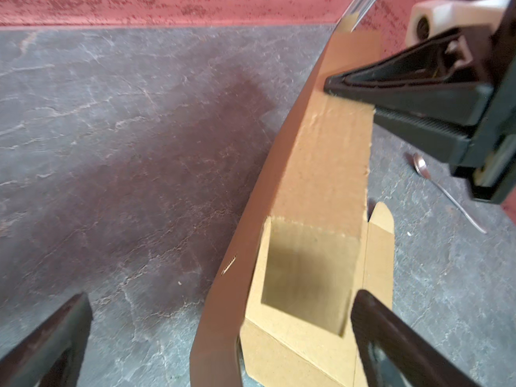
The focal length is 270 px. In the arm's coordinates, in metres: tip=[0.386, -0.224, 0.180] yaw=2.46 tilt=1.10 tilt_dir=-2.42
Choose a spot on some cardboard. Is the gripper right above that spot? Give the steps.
Cardboard: at (306, 209)
Where the gripper would land: (156, 335)
Offset right in the image ≈ 0.036 m
Offset up in the image ≈ 0.036 m
Image right, in the arm's axes = (cos(yaw), sin(yaw)) = (cos(2.46), sin(2.46)) = (-0.777, 0.630)
Image up, in the arm's axes = (-sin(yaw), cos(yaw)) = (-0.630, -0.777)
Move = offset right × image right + offset up × image up = 0.036 × (-0.777, 0.630) + 0.036 × (-0.630, -0.777) = (-0.051, -0.005) m
Goal = tip + move = (0.386, -0.224) + (-0.051, -0.005) = (0.335, -0.229) m
Distance to move = √((-0.051)² + (-0.005)²) = 0.051 m
Lined up (within 0.02 m)? 0.051 ≥ 0.02, so no
